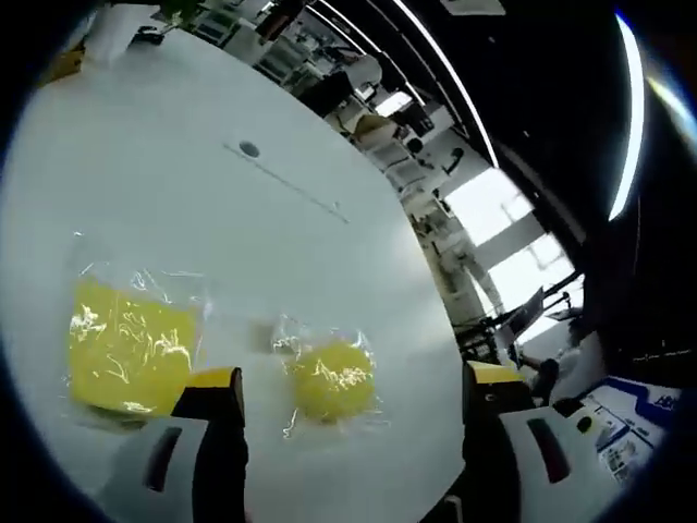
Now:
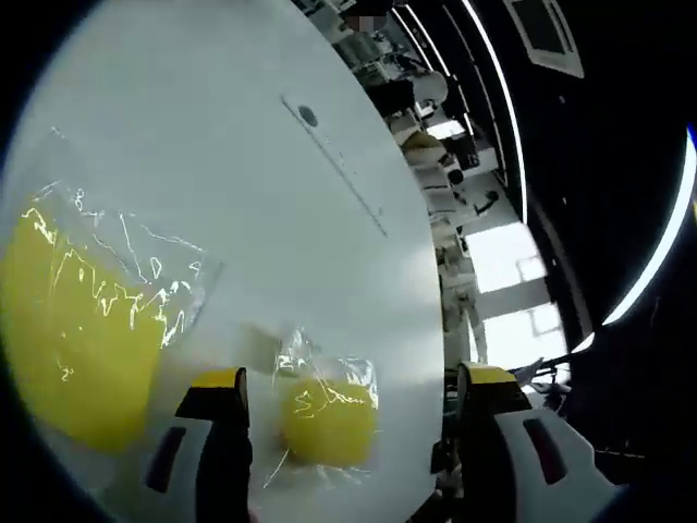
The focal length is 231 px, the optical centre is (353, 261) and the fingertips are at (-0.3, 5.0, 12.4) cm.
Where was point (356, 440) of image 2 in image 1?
[359, 394]
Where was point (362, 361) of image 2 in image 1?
[352, 330]
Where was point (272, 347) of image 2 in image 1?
[268, 331]
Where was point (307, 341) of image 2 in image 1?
[293, 321]
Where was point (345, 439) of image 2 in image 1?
[349, 395]
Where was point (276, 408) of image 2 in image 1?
[280, 378]
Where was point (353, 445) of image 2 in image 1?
[357, 398]
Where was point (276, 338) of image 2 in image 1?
[269, 325]
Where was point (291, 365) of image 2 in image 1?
[286, 342]
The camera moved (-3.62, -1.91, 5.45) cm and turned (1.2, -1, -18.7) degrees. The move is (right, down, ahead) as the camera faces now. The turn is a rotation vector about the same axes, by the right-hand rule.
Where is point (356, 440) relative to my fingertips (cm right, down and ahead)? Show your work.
Match in image 1: (359, 394)
Lens distortion: too large to triangulate
Depth: about 13.8 cm
Right of the camera: about 0.3 cm
Down from the camera: about 13.7 cm
Offset = (right, down, depth) - fingertips = (0.3, 13.7, 13.8) - (-0.3, 5.0, 12.4) = (0.6, 8.7, 1.4) cm
Between the fingers? no
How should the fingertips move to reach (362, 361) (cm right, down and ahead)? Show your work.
Match in image 1: (352, 330)
Lens distortion: small
Corrected for the turn = (352, 330) rotated by (-1.2, 1, 18.7) degrees = (333, 332)
Parallax in x = 333 - 362 = -29 px
Pixels from centre = 333 - 353 = -20 px
Depth = (focal length * move right - pixels from centre * move ahead) / parallax = (231 * (-3.62) - (-20) * 5.45) / (-29) = (-836.22 - (-109)) / (-29) = -727.22 / (-29) = 25.1 cm
Right of the camera: about 1.0 cm
Down from the camera: about 11.5 cm
Offset = (right, down, depth) - fingertips = (1.0, 11.5, 25.1) - (-0.3, 5.0, 12.4) = (1.3, 6.5, 12.7) cm
Between the fingers? no
